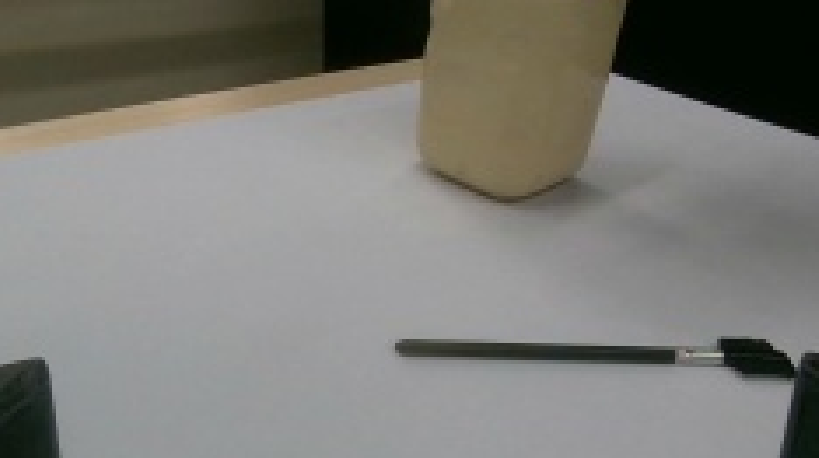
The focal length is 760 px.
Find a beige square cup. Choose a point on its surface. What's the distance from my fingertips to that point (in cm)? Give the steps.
Where the fingertips would meet: pixel (413, 380), depth ≈ 11.2 cm
Beige square cup: pixel (519, 47), depth ≈ 37.1 cm
Ahead = object depth - fingertip depth = 37.1 - 11.2 = 25.9 cm
Right of the fingertips ≈ 7.7 cm
Down from the fingertips ≈ -14.8 cm
Straight-line distance = √(ahead² + right² + down²) = √(25.9² + 7.7² + (-14.8)²) = 30.8 cm
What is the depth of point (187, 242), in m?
0.360
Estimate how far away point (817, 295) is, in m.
0.360
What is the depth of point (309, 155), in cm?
45.9
